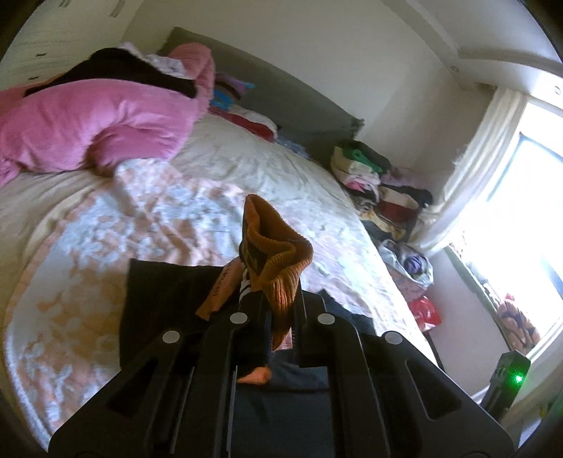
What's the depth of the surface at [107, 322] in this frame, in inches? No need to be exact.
Maybe 7 inches.
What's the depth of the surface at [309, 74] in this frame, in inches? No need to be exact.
Maybe 70 inches.
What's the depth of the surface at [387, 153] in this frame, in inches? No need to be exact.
Maybe 90 inches.
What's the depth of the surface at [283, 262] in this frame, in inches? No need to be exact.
Maybe 4 inches.
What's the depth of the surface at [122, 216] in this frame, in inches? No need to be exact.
Maybe 12 inches.
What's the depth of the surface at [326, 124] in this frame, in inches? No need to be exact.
Maybe 74 inches.
